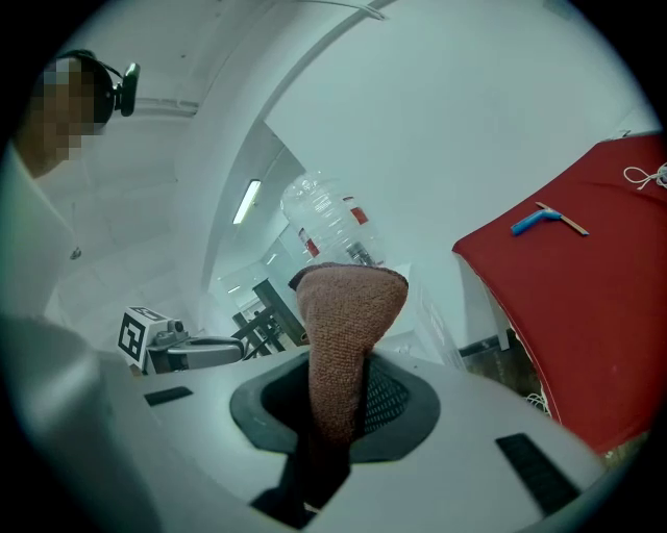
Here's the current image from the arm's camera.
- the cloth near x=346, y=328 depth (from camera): 73mm.
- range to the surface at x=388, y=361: 74mm.
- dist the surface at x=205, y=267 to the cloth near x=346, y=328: 2790mm.
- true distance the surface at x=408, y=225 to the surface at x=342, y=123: 635mm.
